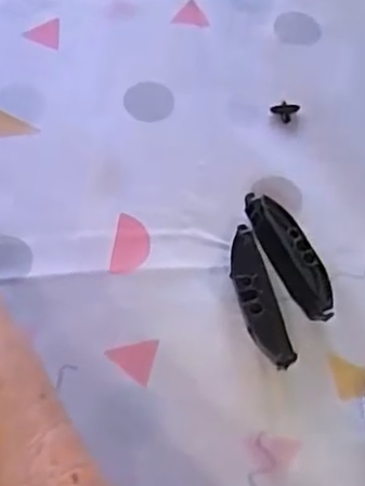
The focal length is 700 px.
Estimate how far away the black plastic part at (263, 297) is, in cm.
37.5
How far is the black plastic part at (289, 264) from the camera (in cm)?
39.4
